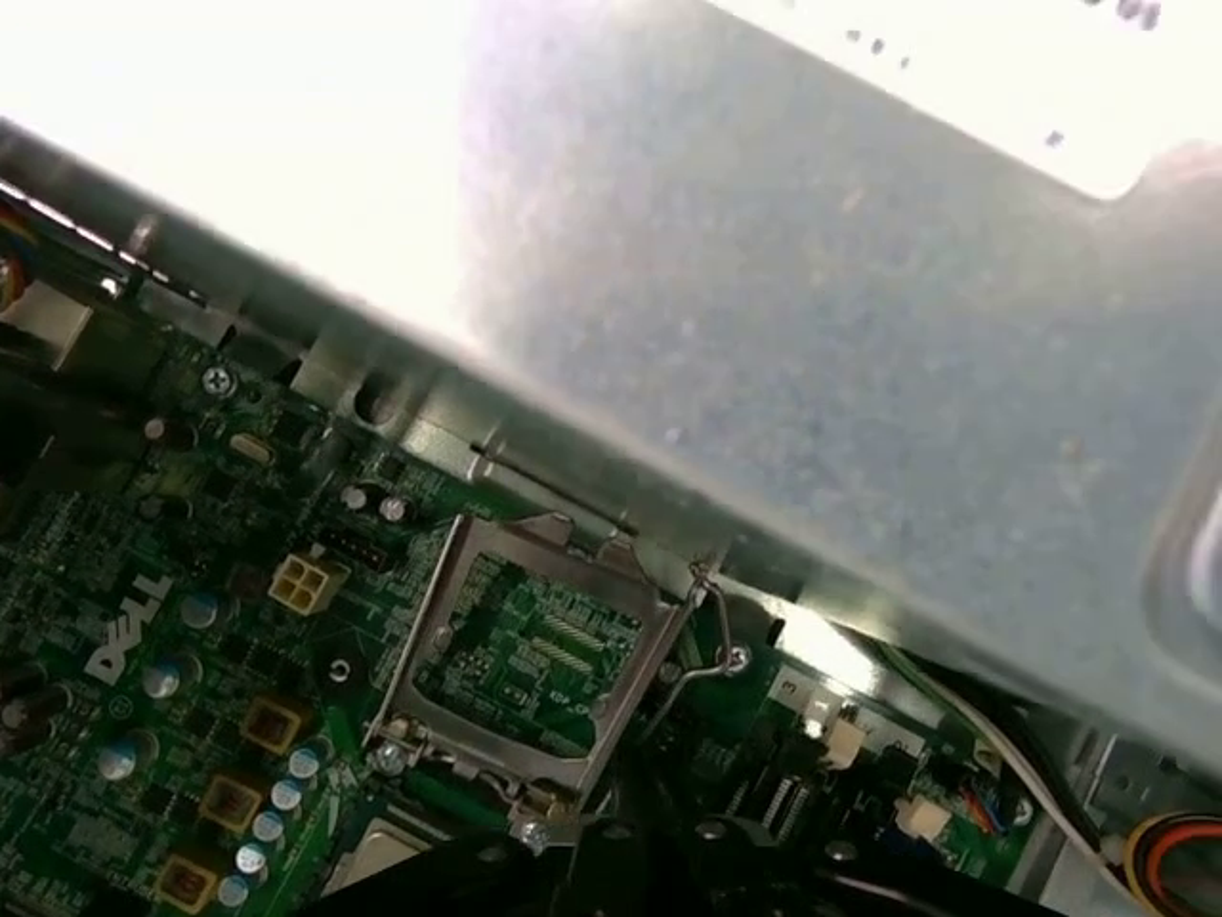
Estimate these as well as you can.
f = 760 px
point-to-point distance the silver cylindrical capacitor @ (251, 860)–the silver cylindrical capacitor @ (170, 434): 0.093 m
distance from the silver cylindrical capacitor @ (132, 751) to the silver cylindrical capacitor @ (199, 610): 0.035 m
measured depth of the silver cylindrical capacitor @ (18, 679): 0.160 m
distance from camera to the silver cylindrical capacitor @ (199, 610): 0.160 m
